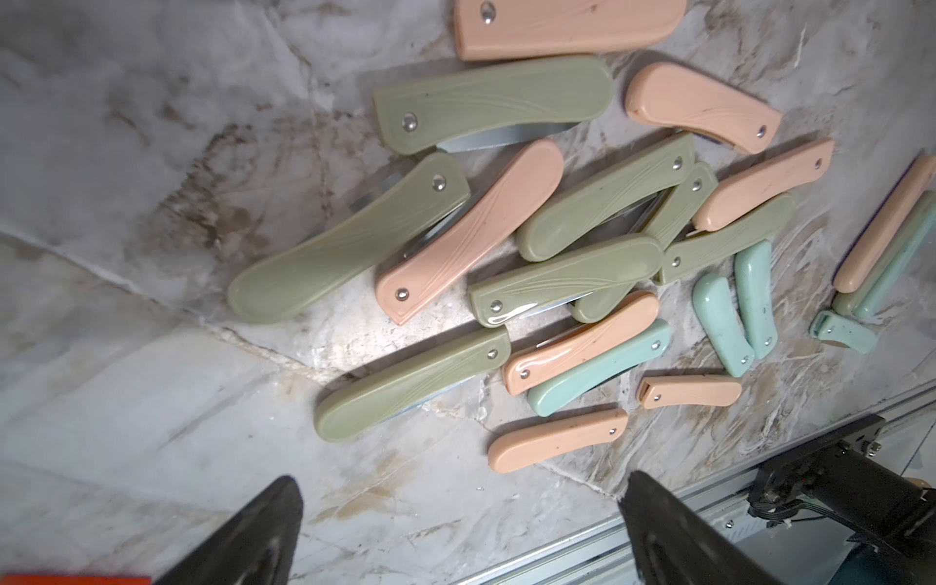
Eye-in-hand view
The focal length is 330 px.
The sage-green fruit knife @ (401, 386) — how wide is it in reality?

About 2.2cm

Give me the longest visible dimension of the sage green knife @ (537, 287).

About 9.7cm

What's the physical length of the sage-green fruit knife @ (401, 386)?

About 9.6cm

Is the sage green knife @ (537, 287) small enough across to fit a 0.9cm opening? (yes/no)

No

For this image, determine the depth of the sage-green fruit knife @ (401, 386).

About 15.2cm

